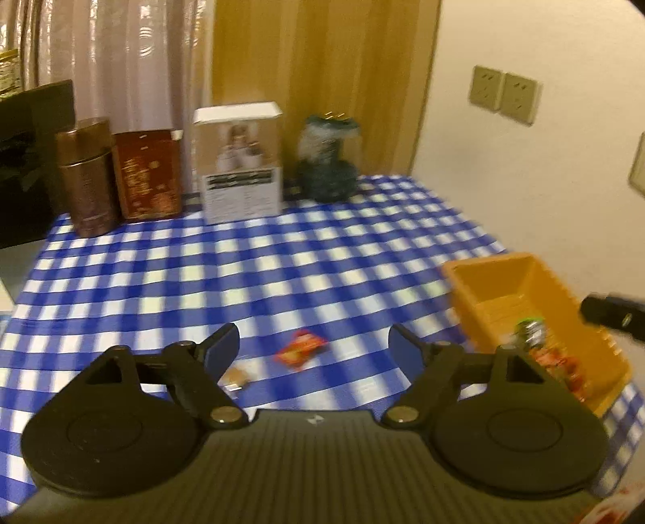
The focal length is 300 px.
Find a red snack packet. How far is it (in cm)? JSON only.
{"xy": [305, 342], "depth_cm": 30.1}
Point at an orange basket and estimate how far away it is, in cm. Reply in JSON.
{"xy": [498, 292], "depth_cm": 39.0}
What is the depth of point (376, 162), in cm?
71.0
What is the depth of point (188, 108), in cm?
116.4
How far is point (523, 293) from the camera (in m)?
0.397
